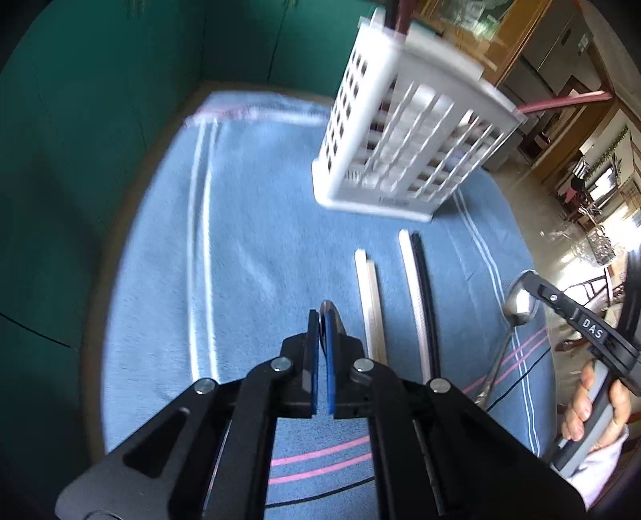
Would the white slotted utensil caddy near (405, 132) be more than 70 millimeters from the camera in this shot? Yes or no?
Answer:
Yes.
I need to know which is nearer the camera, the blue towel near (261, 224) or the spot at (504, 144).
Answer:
The blue towel near (261, 224) is closer to the camera.
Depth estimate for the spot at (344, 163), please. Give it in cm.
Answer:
I'd say 18 centimeters.
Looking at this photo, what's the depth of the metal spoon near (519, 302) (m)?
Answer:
I'd say 0.18 meters.
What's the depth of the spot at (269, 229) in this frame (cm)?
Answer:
Depth: 19 centimeters.
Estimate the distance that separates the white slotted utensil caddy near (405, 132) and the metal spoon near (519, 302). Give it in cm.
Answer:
The distance is about 19 centimeters.
